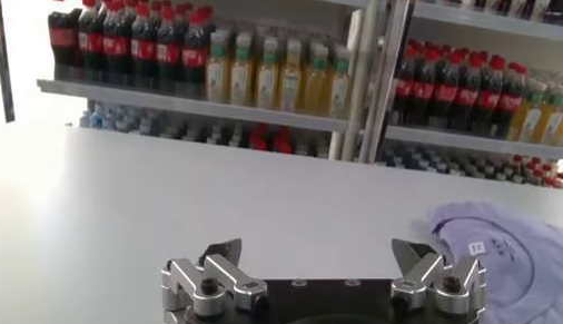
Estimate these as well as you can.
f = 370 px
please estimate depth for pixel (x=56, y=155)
about 47 centimetres
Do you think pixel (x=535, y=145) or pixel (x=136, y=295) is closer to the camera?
pixel (x=136, y=295)
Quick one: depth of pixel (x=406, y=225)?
about 43 centimetres
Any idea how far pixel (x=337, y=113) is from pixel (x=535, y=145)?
about 64 centimetres
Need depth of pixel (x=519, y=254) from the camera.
about 34 centimetres
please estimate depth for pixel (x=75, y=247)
about 32 centimetres
